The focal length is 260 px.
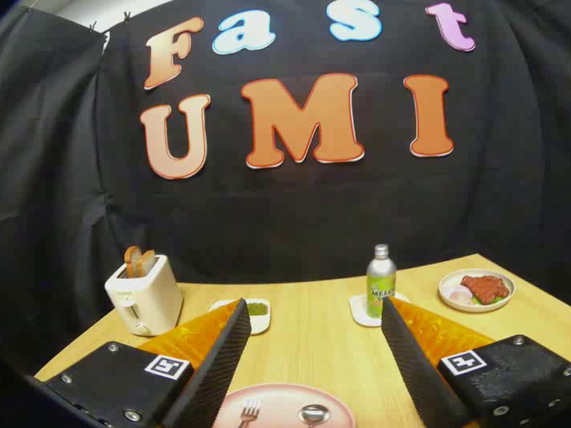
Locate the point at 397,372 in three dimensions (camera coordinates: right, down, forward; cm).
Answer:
(17.1, 30.5, 32.4)

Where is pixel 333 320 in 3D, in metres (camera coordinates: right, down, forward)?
(0.098, 0.268, 0.520)

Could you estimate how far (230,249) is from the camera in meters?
0.846

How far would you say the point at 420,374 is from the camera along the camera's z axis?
7.2 cm

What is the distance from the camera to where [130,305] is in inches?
16.54

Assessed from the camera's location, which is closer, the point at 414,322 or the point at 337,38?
the point at 414,322

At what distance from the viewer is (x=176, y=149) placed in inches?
30.59

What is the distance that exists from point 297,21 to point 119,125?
2.445ft

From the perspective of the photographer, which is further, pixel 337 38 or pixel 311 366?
pixel 337 38

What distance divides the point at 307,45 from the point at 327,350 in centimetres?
89.2

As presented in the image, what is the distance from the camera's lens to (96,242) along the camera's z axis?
80.4 centimetres

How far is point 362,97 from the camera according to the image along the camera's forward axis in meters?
0.655

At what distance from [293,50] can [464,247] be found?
3.066ft

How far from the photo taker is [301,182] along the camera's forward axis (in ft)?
2.471

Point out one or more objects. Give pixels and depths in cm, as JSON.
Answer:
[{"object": "matching marker", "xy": [464, 362], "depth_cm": 6.0}, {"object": "square black-and-white coded marker", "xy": [167, 366], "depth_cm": 7.0}, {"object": "toaster", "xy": [144, 293], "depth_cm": 44.2}, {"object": "bottle", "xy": [380, 281], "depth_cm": 46.2}, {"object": "wooden table", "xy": [316, 345], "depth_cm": 44.4}]

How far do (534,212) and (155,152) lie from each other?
1363 millimetres

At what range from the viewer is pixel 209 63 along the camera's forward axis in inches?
26.65

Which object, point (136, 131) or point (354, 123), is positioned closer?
point (354, 123)
